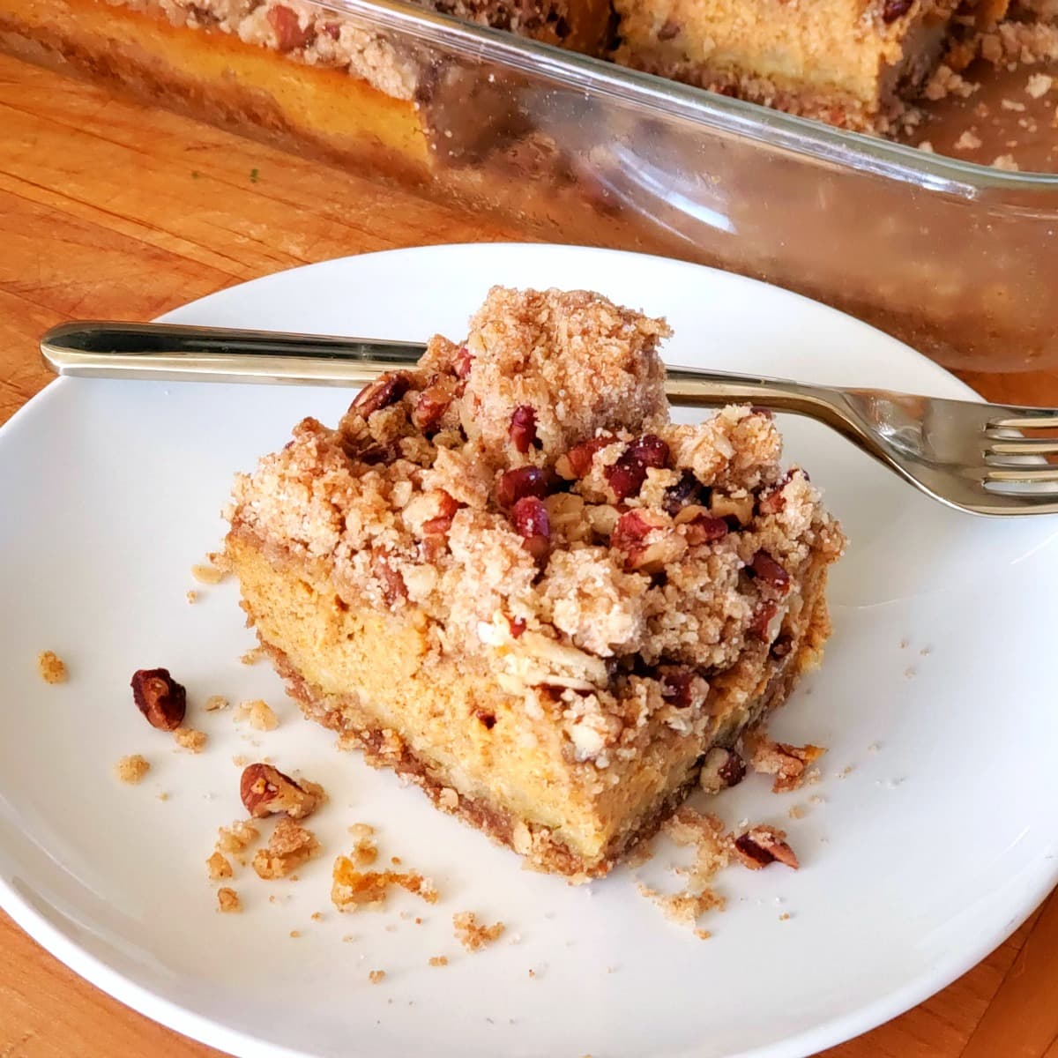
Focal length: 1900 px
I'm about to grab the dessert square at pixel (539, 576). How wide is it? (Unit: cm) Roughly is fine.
8 centimetres
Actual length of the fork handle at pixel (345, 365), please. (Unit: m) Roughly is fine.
0.14 metres
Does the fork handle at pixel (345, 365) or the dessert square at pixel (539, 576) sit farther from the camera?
the fork handle
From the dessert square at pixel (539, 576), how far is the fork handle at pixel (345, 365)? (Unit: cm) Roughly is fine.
8 centimetres
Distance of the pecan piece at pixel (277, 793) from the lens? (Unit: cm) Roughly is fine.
28 centimetres
